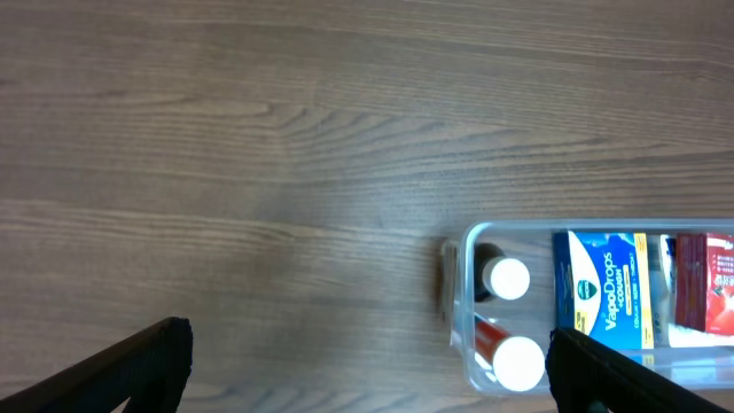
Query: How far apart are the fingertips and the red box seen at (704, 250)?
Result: 37 cm
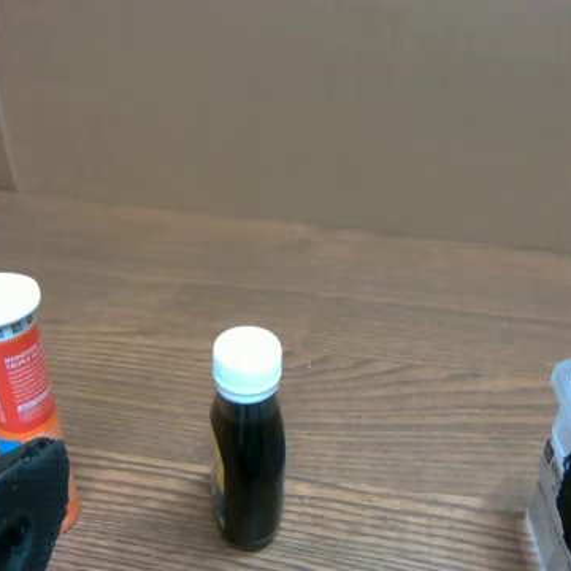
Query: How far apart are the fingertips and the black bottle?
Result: 13 cm
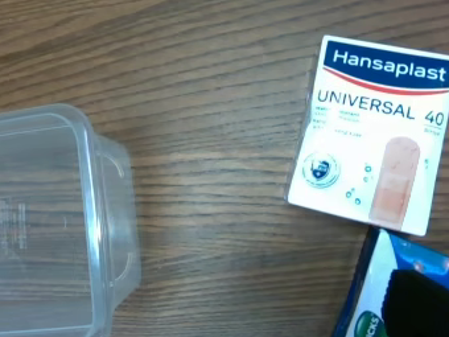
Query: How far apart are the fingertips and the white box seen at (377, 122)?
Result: 20 cm
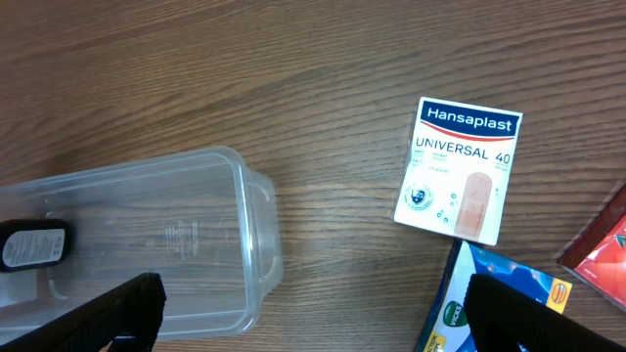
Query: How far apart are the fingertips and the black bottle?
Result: 36 cm
